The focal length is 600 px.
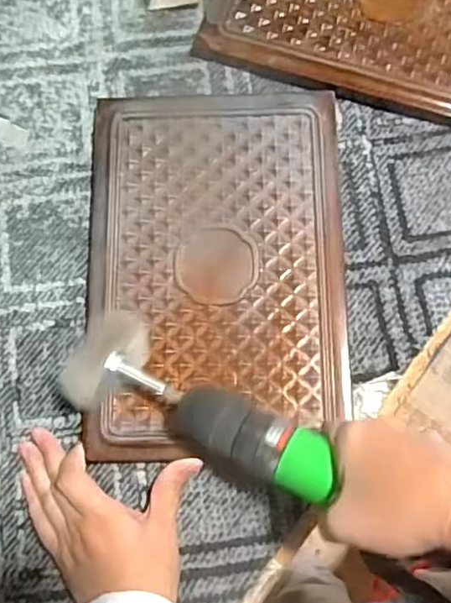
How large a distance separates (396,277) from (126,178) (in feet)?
0.799

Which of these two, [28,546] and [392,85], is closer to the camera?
[28,546]

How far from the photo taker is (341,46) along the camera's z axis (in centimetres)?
54.1

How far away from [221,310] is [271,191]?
111 mm

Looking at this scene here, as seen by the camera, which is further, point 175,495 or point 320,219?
point 320,219

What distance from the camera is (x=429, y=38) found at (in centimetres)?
54.6

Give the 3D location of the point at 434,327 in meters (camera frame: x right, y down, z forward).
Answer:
(0.171, 0.022, 0.489)

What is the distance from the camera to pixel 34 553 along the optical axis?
46.4 cm

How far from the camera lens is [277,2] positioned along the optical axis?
550mm

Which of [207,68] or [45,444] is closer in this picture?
[45,444]

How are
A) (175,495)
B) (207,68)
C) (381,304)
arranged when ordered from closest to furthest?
(175,495)
(381,304)
(207,68)

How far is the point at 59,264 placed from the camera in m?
0.519

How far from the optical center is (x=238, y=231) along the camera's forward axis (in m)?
0.499

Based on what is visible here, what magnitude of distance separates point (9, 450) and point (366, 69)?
44.7 cm

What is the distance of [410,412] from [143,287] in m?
0.909

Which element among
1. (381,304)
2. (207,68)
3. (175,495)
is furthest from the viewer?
(207,68)

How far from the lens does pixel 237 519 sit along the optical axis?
0.462 metres

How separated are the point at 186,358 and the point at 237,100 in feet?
0.765

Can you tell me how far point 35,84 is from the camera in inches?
22.12

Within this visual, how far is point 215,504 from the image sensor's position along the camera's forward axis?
46.5 cm

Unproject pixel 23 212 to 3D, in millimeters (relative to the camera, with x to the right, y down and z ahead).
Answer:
(-178, -78, 533)

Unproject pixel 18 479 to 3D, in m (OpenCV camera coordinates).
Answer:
(-0.165, 0.141, 0.477)

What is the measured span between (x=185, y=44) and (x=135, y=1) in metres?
0.069
